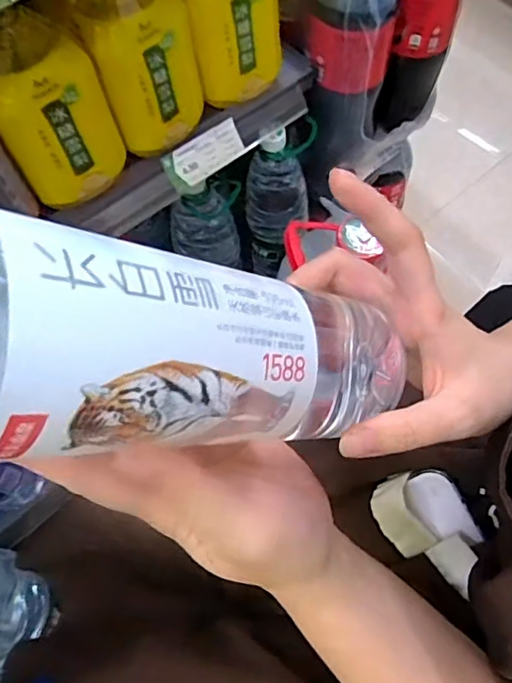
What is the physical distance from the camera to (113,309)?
0.141 m

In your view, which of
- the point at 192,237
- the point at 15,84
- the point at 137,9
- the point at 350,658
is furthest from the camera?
the point at 192,237

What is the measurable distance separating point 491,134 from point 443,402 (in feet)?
4.331

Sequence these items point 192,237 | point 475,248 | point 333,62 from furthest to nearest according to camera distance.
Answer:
1. point 475,248
2. point 192,237
3. point 333,62

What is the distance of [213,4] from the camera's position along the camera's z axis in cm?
54.1

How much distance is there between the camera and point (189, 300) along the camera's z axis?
159 millimetres

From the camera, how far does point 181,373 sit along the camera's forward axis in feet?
0.502

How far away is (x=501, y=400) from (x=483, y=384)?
0.012 metres

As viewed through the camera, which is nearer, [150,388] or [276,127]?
[150,388]

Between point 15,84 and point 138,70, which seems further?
point 138,70

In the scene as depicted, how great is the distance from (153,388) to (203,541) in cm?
6.9

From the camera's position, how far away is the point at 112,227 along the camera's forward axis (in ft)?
2.004

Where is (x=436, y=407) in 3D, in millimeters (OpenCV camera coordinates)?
(74, 27, 223)

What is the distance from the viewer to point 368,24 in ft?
2.020

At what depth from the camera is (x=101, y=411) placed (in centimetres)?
14.1

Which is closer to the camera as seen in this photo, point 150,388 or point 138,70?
point 150,388

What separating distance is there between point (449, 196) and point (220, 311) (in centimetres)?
118.0

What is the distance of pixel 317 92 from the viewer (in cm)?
68.8

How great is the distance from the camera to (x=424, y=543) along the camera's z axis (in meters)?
0.347

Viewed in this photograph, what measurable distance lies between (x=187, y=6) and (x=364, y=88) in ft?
0.755

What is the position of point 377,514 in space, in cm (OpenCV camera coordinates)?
(7.8, 11.1, 34.6)

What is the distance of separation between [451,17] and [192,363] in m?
0.678

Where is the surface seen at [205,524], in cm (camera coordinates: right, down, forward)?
(-1.7, 6.2, 18.7)
